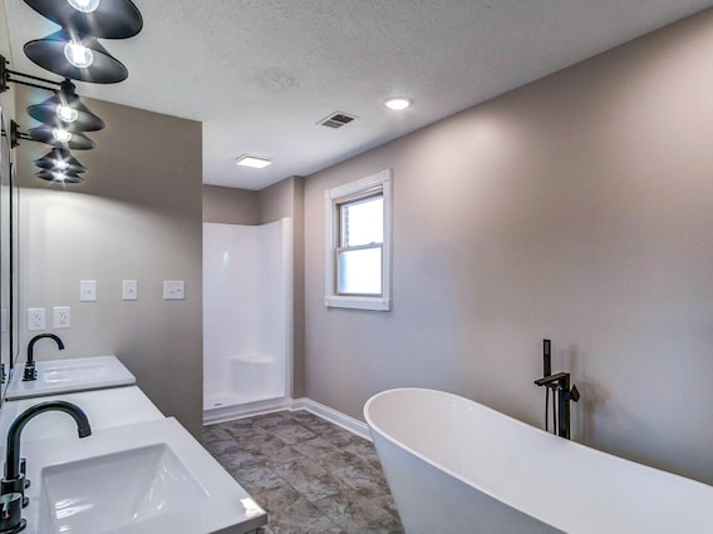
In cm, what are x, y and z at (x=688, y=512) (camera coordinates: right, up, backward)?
(120, -89, -150)

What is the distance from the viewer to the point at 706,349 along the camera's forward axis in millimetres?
1712

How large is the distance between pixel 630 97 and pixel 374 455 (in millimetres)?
2809

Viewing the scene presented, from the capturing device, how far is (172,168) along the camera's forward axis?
9.63ft

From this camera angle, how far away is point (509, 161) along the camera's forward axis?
8.23 ft

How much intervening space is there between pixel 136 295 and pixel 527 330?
243cm

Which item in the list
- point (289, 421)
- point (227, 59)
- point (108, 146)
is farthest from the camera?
point (289, 421)

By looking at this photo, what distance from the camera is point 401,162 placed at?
10.9 feet

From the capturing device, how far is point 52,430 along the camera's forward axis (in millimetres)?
1448

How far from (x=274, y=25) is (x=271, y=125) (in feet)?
4.00

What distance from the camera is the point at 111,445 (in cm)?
128

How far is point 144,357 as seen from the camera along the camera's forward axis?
280cm

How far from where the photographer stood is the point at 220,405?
4.25m

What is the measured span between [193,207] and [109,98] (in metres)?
0.80

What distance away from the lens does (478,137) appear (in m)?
2.70

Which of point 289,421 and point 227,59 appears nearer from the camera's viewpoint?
point 227,59

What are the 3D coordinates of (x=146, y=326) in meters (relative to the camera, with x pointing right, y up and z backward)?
(-1.36, -0.39, -2.82)

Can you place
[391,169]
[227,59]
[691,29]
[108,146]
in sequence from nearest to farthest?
[691,29]
[227,59]
[108,146]
[391,169]

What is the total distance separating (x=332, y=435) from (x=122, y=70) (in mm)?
3188

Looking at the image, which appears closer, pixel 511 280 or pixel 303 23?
pixel 303 23

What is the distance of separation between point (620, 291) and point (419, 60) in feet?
4.96

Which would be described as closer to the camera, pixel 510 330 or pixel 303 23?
pixel 303 23

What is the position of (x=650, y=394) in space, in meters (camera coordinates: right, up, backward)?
(1.33, -0.57, -1.87)
